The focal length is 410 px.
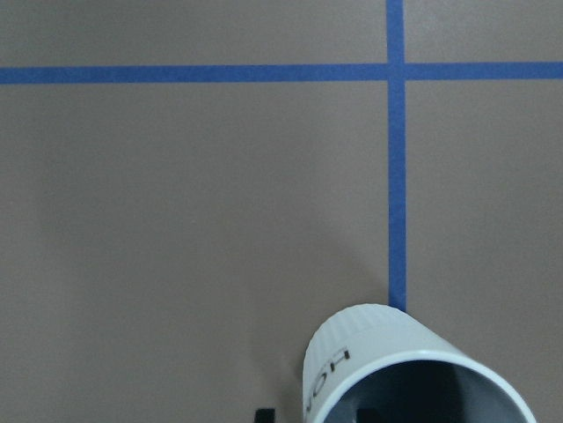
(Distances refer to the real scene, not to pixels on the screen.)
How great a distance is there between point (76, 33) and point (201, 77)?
78mm

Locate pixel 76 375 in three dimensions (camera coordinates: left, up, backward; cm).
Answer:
(11.9, -9.6, -23.4)

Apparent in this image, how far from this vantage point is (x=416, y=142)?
23.2 centimetres

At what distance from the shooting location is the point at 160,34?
23.6 cm

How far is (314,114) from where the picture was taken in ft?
0.77

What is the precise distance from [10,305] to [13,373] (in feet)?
0.13

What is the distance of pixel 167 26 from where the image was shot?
0.775 ft

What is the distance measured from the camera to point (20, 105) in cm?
23.8

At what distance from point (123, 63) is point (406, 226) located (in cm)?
18.9

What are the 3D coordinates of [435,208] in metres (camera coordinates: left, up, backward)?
(-0.087, 0.001, -0.231)

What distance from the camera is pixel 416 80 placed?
0.23 meters

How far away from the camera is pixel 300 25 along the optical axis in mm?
234

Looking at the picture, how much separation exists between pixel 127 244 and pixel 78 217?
0.108 feet

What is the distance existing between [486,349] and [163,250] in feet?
0.63

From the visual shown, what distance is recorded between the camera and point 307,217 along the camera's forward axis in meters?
0.23

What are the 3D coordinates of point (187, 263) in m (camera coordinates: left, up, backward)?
(0.054, -0.030, -0.234)

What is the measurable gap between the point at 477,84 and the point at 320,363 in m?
0.18

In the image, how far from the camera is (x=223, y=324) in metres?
0.23
